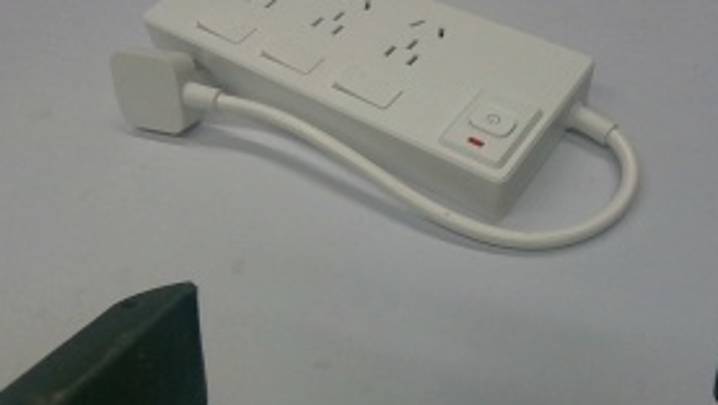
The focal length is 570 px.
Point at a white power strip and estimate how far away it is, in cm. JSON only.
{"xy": [436, 94], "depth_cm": 24.3}
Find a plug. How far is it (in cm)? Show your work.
Location: (154, 73)
Edges: (151, 51), (161, 131)
Span in pixels = √((161 - 151)² + (131 - 51)²) = 81 px
Actual span ≈ 3.6 cm
Distance = focal length × actual span / span in pixels = 570 × 3.6 / 81 = 25.3 cm
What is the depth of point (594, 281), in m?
0.22
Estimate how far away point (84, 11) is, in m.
0.34
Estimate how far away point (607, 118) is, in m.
0.25
